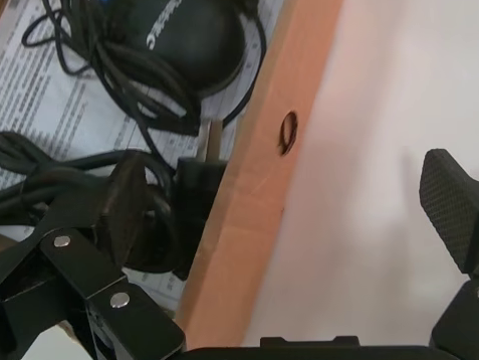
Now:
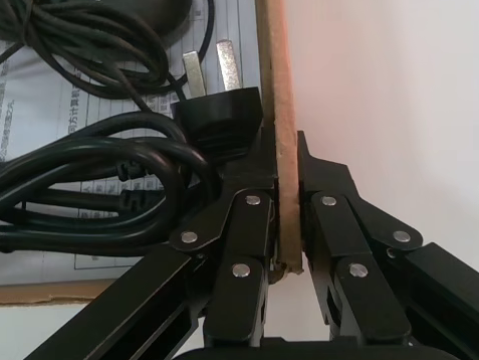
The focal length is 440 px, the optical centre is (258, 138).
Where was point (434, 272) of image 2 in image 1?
on the gripper
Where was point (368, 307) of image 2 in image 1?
on the gripper
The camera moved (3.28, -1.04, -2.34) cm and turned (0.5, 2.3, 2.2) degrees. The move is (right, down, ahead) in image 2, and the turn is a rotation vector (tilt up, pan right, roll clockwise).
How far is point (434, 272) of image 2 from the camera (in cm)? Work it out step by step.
Same point in image 1: it moves with the camera, so can't triangulate
Depth by eye ≈ 8.9 cm
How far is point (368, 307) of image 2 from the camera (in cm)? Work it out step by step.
Same point in image 1: it moves with the camera, so can't triangulate
Depth by eye ≈ 7.9 cm
